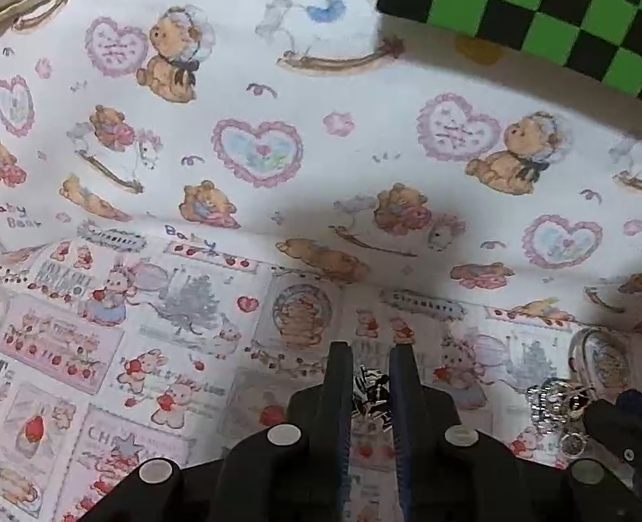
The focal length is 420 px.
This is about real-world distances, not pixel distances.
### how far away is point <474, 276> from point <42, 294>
I'd say 22.4 centimeters.

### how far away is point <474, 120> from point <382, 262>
I'd say 8.5 centimeters.

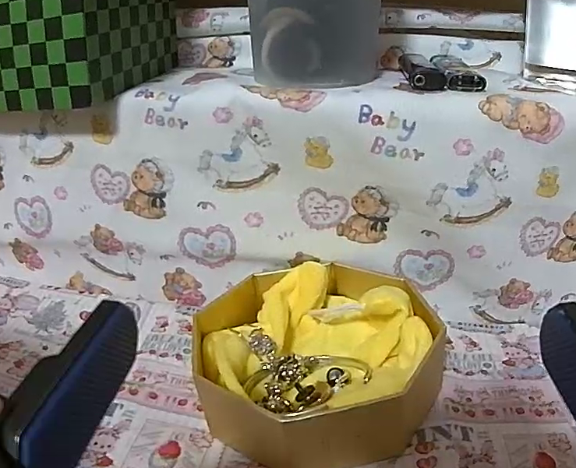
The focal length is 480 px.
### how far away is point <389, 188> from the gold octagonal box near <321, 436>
I'd say 13.7 centimeters.

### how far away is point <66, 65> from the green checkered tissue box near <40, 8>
I'd say 3.7 centimeters.

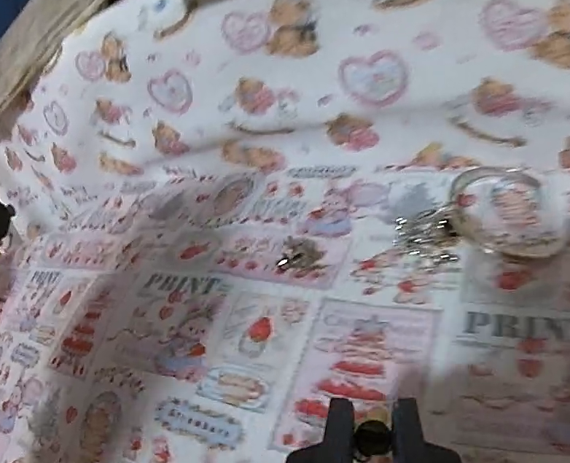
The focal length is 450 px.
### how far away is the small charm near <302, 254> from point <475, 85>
I'd say 12.0 centimeters.

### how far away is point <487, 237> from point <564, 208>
I'd say 4.5 centimeters.

